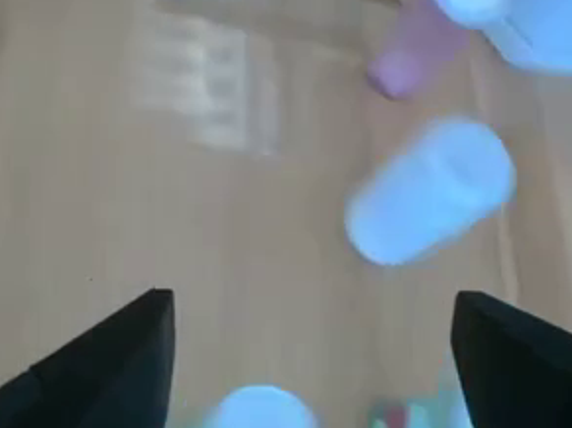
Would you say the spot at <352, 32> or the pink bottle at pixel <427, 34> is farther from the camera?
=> spot at <352, 32>
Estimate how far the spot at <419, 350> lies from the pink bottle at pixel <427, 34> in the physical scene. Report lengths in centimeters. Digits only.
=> 11.8
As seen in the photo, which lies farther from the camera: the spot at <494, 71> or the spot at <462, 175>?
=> spot at <494, 71>
